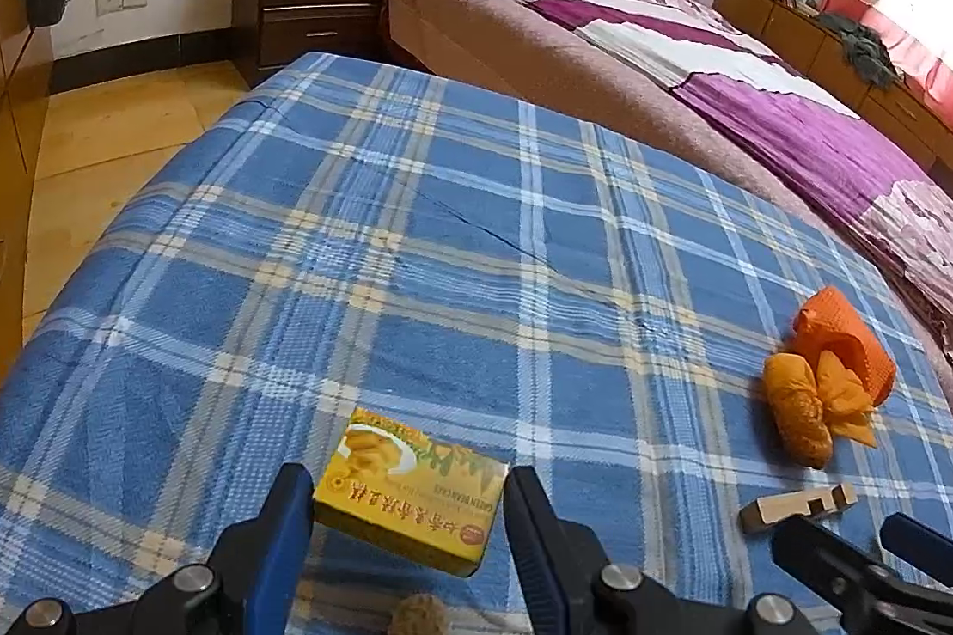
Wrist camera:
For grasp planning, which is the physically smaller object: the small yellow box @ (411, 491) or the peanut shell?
The peanut shell
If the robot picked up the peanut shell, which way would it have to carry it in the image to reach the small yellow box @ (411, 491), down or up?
Up
